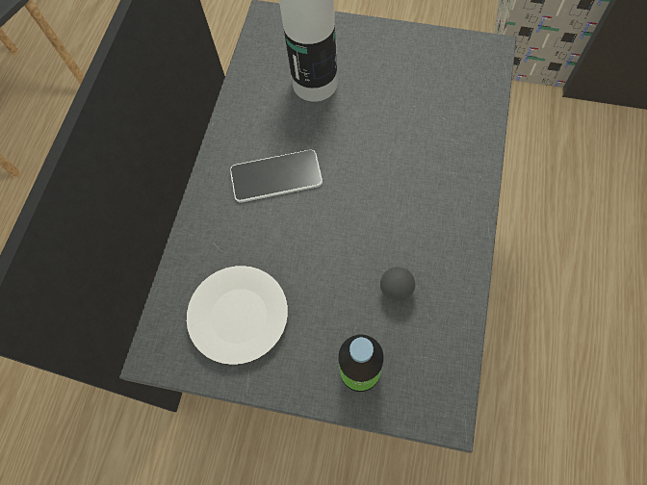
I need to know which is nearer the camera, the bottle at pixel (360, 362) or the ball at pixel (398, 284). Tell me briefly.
Pretty sure it's the bottle.
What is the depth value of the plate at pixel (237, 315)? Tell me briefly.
It's 90.3cm away.
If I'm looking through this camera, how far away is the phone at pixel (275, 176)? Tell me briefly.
99.4cm or so.
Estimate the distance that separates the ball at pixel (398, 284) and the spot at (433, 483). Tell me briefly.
Straight line: 84.6cm.
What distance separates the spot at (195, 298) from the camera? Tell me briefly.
Somewhere near 90.4cm.
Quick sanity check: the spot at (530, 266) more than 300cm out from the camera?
No.
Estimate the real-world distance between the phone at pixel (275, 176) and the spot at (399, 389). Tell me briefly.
The distance is about 42.7cm.
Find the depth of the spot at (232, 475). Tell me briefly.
Estimated at 148.6cm.
